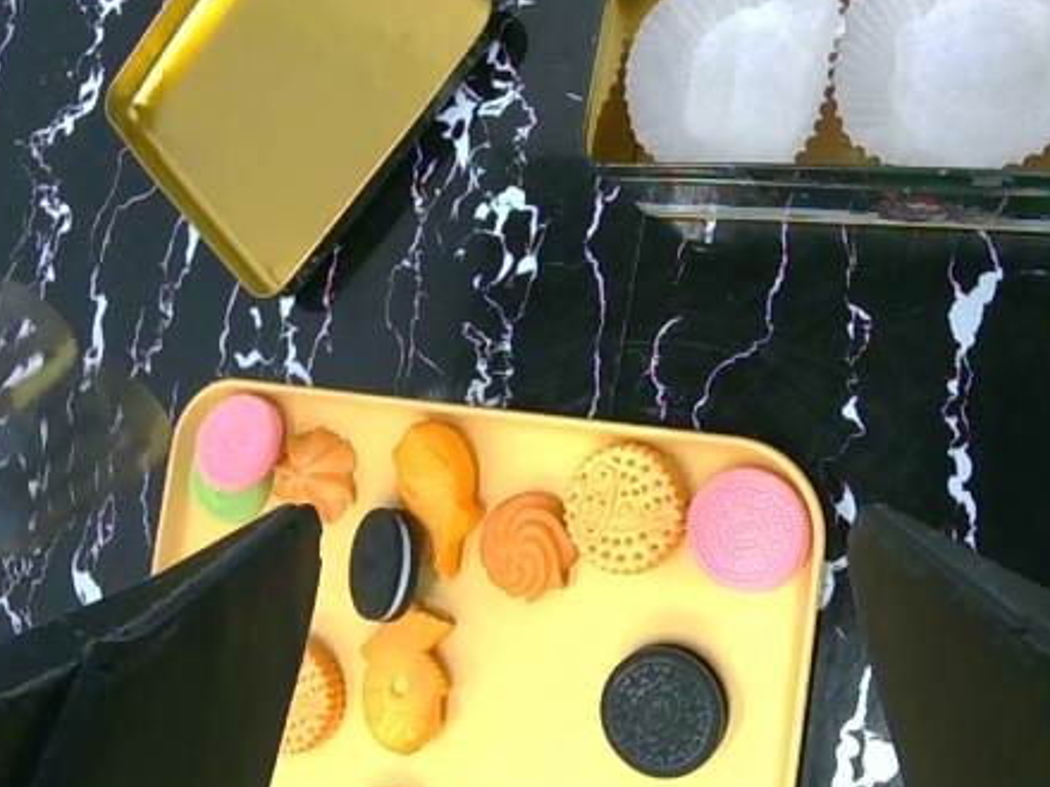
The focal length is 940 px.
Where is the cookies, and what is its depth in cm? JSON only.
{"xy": [666, 709], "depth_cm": 33.2}
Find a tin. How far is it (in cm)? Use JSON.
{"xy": [845, 191], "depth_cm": 30.4}
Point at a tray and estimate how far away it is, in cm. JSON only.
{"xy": [511, 766], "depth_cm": 36.6}
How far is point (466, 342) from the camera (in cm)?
40.0
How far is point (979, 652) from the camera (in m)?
0.100
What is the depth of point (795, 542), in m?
0.324
